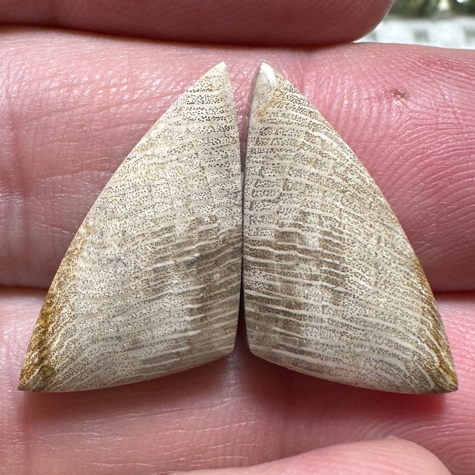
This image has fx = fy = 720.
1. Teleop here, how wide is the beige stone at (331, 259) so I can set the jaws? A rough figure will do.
12 mm.
